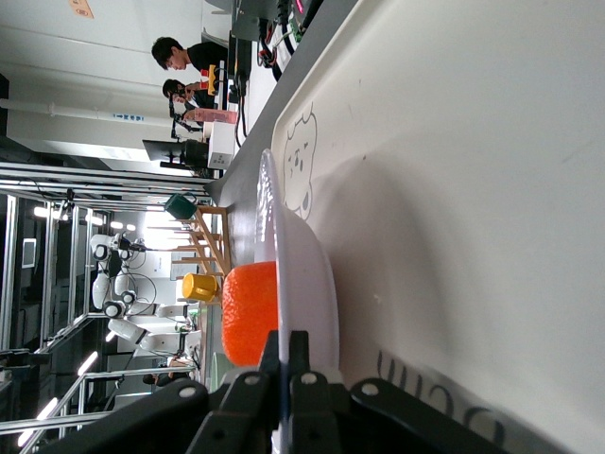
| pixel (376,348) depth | 178 millimeters. |
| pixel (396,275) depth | 165 millimeters. |
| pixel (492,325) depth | 113 millimeters. |
